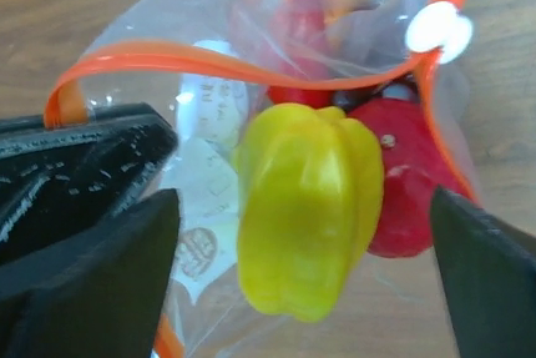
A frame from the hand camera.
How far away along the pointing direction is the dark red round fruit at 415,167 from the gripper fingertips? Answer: Something like 1.6 in.
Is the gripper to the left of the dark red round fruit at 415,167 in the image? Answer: Yes
